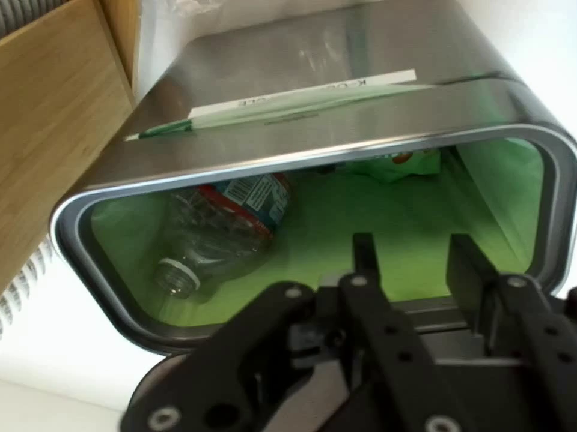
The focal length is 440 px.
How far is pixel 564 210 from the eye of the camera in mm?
178

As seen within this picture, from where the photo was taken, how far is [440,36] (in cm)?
24.8

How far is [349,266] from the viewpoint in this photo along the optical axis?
0.888 feet

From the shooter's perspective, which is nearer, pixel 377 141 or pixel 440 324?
pixel 377 141

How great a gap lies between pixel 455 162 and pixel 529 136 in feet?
0.505

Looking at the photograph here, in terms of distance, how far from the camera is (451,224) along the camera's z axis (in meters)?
0.277

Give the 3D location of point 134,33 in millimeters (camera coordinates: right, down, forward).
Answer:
(-118, -142, 356)

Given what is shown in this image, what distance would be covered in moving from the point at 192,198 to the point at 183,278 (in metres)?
0.049

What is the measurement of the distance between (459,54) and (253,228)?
15.8cm

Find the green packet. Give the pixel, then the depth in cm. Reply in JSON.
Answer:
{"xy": [401, 166], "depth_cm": 32.3}

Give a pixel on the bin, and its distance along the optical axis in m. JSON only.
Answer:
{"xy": [363, 123], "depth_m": 0.187}

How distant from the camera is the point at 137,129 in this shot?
23.7 centimetres

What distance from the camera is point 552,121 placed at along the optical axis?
0.157 m

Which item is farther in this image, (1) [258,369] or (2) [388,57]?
(2) [388,57]

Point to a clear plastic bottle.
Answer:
(223, 228)

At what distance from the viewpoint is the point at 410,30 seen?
26.9 centimetres

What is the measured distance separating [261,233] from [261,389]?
7.56 inches

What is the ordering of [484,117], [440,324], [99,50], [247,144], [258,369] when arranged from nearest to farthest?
1. [258,369]
2. [484,117]
3. [247,144]
4. [440,324]
5. [99,50]

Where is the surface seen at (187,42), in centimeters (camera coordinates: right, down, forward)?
(-8.0, -13.9, 36.2)

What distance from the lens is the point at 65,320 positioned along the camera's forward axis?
638 mm
